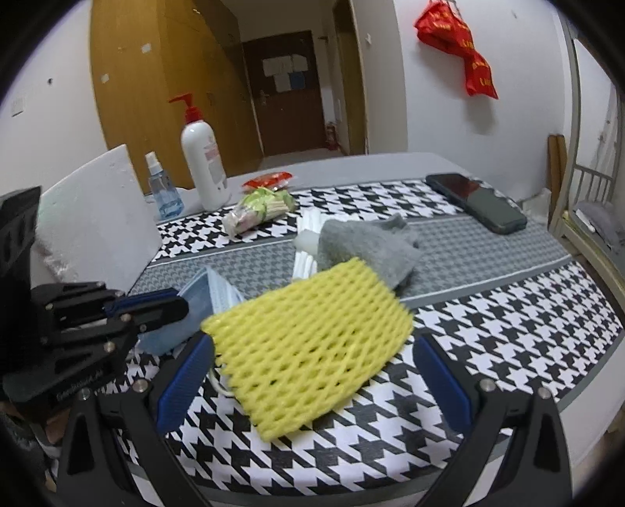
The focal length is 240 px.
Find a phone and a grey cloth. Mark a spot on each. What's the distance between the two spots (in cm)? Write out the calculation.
Phone: pixel (476, 199), depth ≈ 26.0 cm
Grey cloth: pixel (387, 245), depth ≈ 17.4 cm
Difference across the image ≈ 18.0 cm
Depth difference = 26.0 - 17.4 = 8.6 cm
Distance = √(difference across the image² + depth difference²) = √(18.0² + 8.6²) = 19.9 cm
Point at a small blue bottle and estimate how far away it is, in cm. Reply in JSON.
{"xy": [168, 199], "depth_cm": 36.7}
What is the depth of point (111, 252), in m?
0.203
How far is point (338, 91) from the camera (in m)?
2.464
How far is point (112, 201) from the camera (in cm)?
20.0
